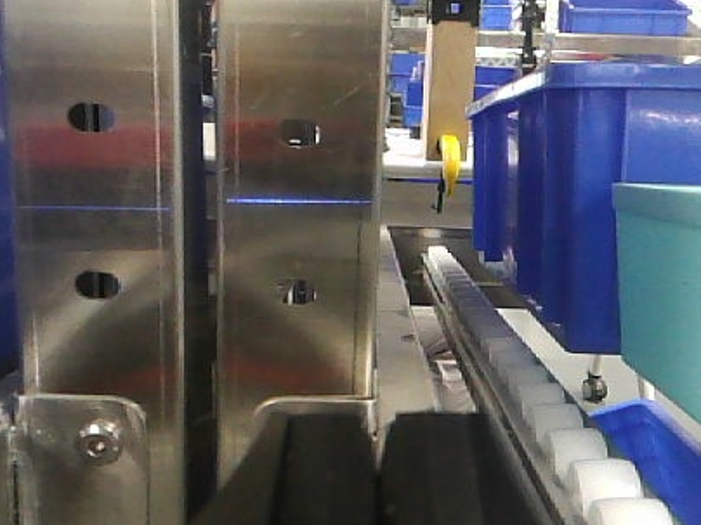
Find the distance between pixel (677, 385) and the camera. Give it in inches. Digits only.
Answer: 16.1
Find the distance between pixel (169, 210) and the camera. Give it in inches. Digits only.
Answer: 9.5
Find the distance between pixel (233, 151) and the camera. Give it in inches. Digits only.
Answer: 9.5
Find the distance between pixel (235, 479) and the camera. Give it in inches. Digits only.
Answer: 4.0
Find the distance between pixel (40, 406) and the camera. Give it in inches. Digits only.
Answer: 10.3
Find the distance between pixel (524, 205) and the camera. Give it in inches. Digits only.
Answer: 24.6
